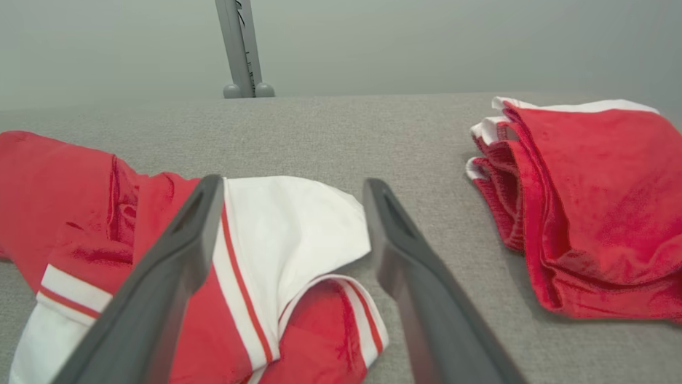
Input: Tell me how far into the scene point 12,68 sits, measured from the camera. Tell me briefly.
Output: Roughly 68.3 cm.
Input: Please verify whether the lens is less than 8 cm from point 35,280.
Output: No.
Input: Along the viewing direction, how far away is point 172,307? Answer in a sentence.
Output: Point 172,307 sits about 6.8 cm away.
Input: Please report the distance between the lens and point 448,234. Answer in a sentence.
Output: The camera is 24.8 cm from point 448,234.
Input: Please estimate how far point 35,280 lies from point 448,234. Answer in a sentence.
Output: It's about 26.4 cm.
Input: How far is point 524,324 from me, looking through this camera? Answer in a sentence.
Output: Its depth is about 20.6 cm.
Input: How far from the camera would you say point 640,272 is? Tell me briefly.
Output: 19.8 cm, roughly.
